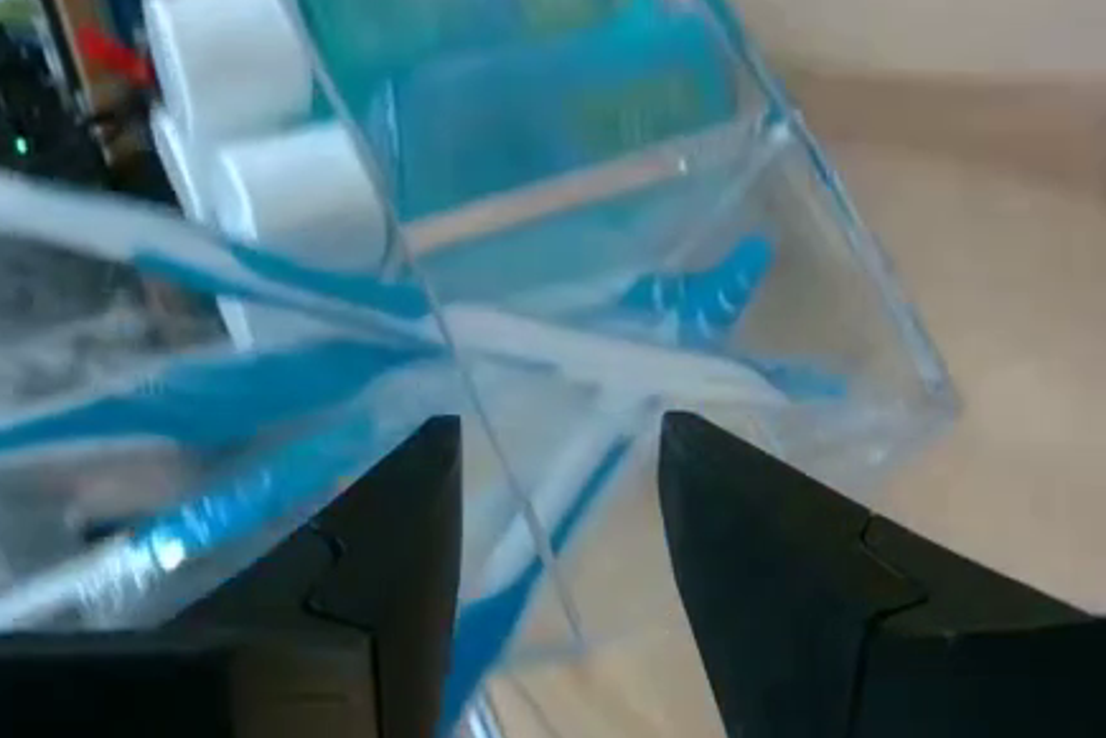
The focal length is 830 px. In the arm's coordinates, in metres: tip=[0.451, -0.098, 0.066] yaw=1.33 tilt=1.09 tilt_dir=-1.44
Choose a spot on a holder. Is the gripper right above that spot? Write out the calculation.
Holder: at (705, 197)
Where the gripper would land: (933, 299)
Gap right in the picture: about -0.042 m
Gap up in the picture: about 0.001 m
Picture right, in the arm's axes = (cos(yaw), sin(yaw)) = (cos(1.33), sin(1.33)) = (0.238, 0.971)
Picture up, in the arm's axes = (-sin(yaw), cos(yaw)) = (-0.971, 0.238)
Move = gap right * picture right + gap up * picture up = -0.042 * (0.238, 0.971) + 0.001 * (-0.971, 0.238) = (-0.011, -0.041) m
Goal = tip + move = (0.451, -0.098) + (-0.011, -0.041) = (0.440, -0.139) m
Distance to move = sqrt((-0.011)^2 + (-0.041)^2) = 0.042 m
Lined up (within 0.02 m)? 0.042 >= 0.02, so no
